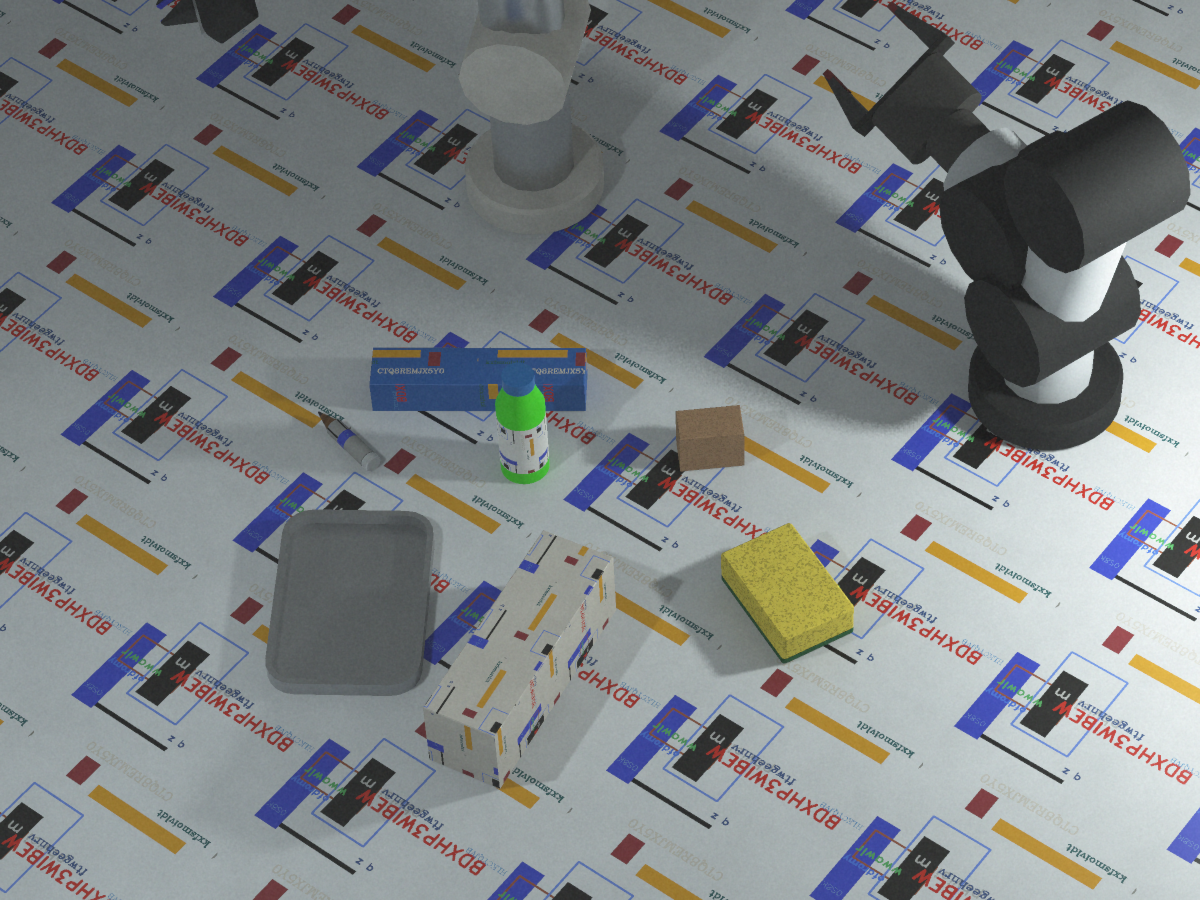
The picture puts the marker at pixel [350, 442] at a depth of 11.0 feet.
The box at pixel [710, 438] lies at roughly 10.8 feet from the camera.
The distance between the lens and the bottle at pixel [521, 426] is 10.7 feet.
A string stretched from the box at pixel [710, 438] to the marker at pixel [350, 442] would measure 1.1 feet.
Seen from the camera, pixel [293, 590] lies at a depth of 10.7 feet.
